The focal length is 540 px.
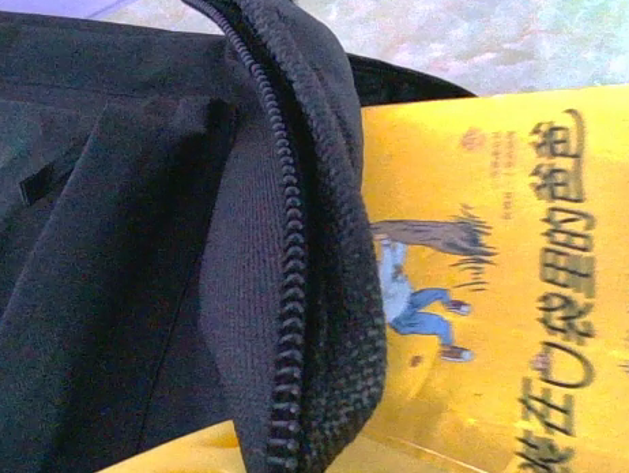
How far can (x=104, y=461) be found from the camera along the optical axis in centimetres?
21.5

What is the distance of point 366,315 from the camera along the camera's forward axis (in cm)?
7.3

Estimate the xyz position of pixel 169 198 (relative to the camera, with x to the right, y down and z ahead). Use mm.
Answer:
(-69, -18, 248)

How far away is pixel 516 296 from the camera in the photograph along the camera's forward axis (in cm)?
18.5

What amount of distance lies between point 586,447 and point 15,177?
24.8cm

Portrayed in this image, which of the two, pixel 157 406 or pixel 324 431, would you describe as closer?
pixel 324 431

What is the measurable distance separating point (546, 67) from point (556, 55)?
0.013m

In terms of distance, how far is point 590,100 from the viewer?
195mm

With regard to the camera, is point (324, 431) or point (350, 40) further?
point (350, 40)

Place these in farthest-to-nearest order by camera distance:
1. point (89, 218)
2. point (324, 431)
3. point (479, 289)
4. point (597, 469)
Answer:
point (89, 218)
point (479, 289)
point (597, 469)
point (324, 431)

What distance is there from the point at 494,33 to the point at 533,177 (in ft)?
0.808

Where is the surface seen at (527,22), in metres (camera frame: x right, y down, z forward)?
(0.154, -0.155, 0.402)

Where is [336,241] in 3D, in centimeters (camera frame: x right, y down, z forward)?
(0.3, 0.1, 8.0)

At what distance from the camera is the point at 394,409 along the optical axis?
0.616 ft

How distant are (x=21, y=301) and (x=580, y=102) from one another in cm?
22.5

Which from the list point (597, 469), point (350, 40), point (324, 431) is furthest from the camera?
point (350, 40)

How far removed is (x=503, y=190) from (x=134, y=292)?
0.160 metres

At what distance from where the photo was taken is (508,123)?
0.209m

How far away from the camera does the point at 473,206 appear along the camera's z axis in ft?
0.668

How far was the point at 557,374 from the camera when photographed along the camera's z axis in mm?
172

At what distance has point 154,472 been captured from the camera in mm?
69

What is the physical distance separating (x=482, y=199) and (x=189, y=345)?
0.136m

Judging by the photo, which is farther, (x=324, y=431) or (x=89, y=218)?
(x=89, y=218)
